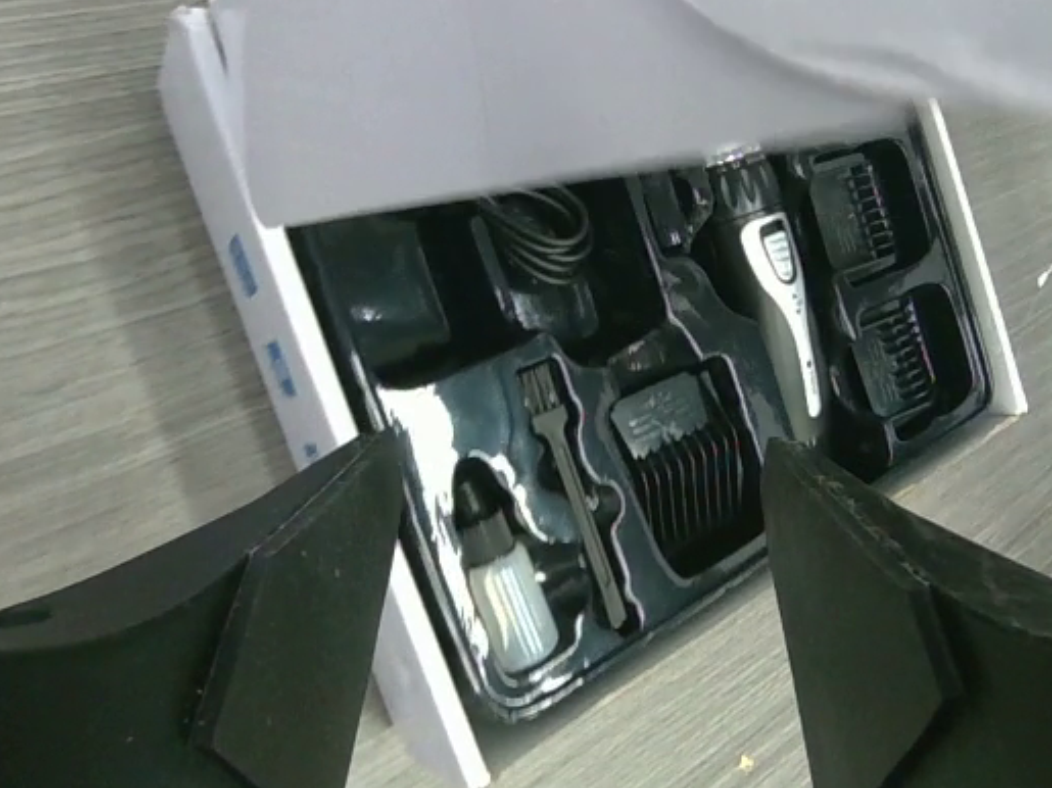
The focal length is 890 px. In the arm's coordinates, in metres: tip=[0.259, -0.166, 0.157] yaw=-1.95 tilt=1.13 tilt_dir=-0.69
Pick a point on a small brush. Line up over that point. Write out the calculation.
Small brush: at (570, 493)
Spot straight below the gripper: (329, 471)
Gap right in the picture: about 0.056 m
Gap up in the picture: about -0.007 m
Picture right, in the arm's axes = (cos(yaw), sin(yaw)) = (cos(-1.95), sin(-1.95)) = (-0.370, -0.929)
Picture up, in the arm's axes = (-sin(yaw), cos(yaw)) = (0.929, -0.370)
Move = gap right * picture right + gap up * picture up = 0.056 * (-0.370, -0.929) + (-0.007) * (0.929, -0.370) = (-0.027, -0.049) m
Goal = tip + move = (0.259, -0.166) + (-0.027, -0.049) = (0.232, -0.215) m
Distance to move = sqrt((-0.027)^2 + (-0.049)^2) = 0.056 m
Lined up already (within 0.02 m)? 0.056 >= 0.02, so no
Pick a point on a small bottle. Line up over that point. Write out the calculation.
Small bottle: at (505, 584)
Spot straight below the gripper: (329, 471)
Gap right in the picture: about 0.035 m
Gap up in the picture: about -0.031 m
Picture right, in the arm's axes = (cos(yaw), sin(yaw)) = (cos(-1.95), sin(-1.95)) = (-0.370, -0.929)
Picture up, in the arm's axes = (-sin(yaw), cos(yaw)) = (0.929, -0.370)
Move = gap right * picture right + gap up * picture up = 0.035 * (-0.370, -0.929) + (-0.031) * (0.929, -0.370) = (-0.042, -0.021) m
Goal = tip + move = (0.259, -0.166) + (-0.042, -0.021) = (0.217, -0.187) m
Distance to move = sqrt((-0.042)^2 + (-0.021)^2) = 0.047 m
Lined up already (within 0.02 m)? 0.047 >= 0.02, so no
